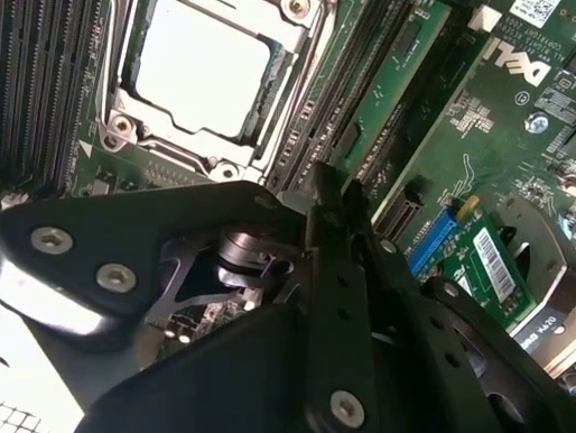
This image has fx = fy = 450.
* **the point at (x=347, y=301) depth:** 8.9 centimetres
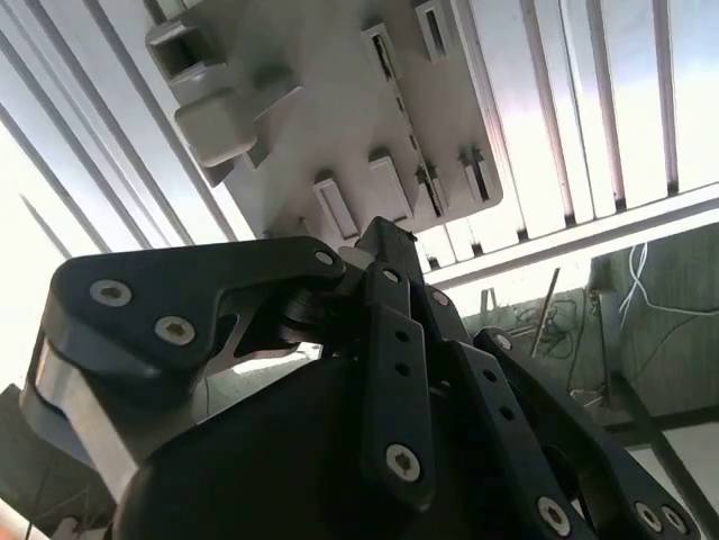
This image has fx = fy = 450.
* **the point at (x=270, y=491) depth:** 6.1 centimetres
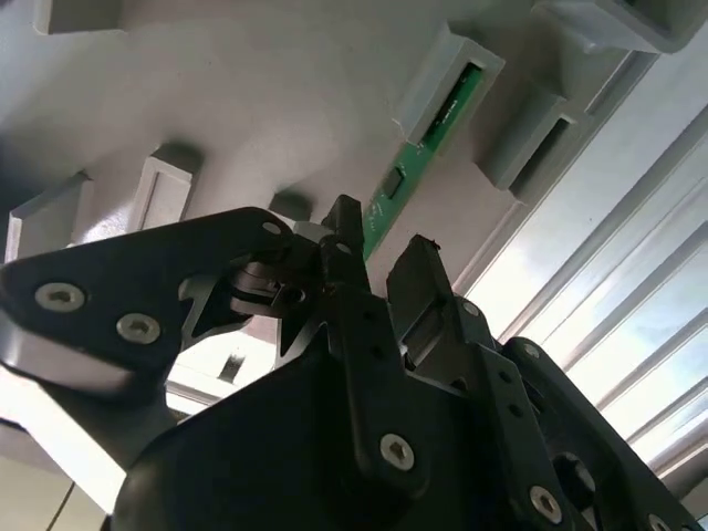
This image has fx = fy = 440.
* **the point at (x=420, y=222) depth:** 18.5 centimetres
